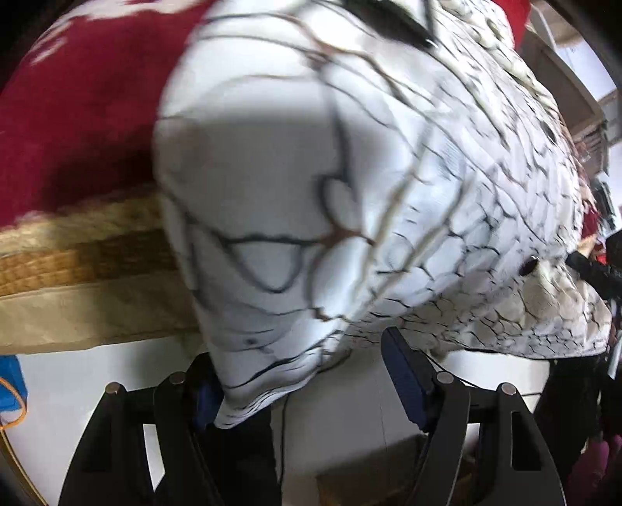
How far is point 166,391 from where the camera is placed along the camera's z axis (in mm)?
64

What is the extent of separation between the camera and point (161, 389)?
0.208 ft

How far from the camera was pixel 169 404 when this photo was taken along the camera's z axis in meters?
0.058
